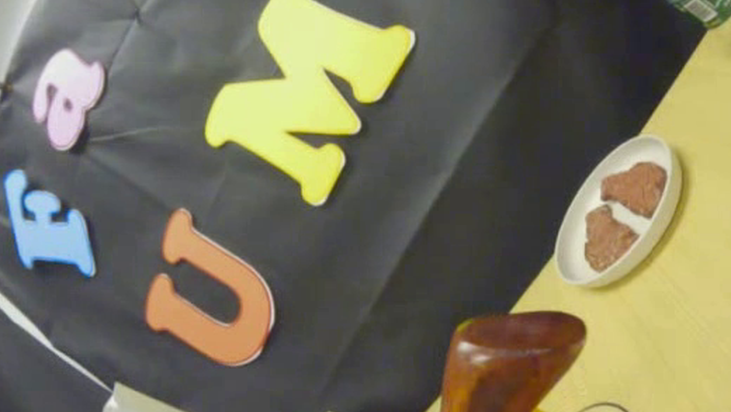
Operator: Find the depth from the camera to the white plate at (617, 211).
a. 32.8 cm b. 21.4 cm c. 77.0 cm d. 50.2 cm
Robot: d
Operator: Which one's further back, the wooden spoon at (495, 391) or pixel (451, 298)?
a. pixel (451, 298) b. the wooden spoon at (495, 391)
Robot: a
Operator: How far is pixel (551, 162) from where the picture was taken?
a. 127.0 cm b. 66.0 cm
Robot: b
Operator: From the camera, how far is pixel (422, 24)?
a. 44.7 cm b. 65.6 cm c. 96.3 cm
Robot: b
